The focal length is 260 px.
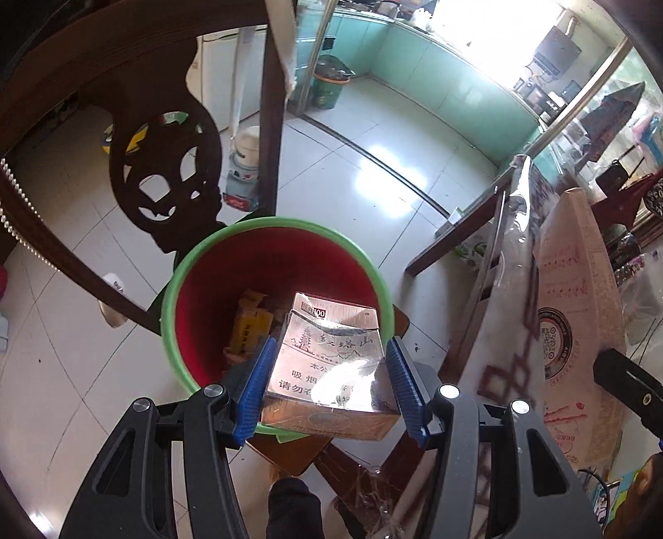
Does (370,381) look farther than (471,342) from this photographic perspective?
No

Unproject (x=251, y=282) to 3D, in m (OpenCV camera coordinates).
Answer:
(-0.123, 0.006, 0.375)

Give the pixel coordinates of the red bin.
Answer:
(199, 270)

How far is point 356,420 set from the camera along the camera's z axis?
3.76 inches

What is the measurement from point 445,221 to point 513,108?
1569 millimetres

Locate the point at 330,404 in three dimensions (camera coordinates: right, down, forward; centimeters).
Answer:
(-0.1, 4.9, 9.2)

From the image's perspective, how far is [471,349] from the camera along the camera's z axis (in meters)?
0.242

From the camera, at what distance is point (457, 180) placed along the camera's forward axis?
162.2 centimetres

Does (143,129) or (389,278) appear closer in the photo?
(143,129)

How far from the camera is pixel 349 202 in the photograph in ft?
4.004

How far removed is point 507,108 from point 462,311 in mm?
2005

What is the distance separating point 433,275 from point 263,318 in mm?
1006

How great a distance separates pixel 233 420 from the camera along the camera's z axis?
67 mm

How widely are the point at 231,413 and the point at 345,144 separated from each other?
5.287 feet

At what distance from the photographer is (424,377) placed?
88 mm

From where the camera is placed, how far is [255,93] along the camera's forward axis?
1.184 m

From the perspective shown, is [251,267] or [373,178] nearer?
[251,267]

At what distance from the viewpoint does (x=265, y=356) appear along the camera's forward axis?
101 mm
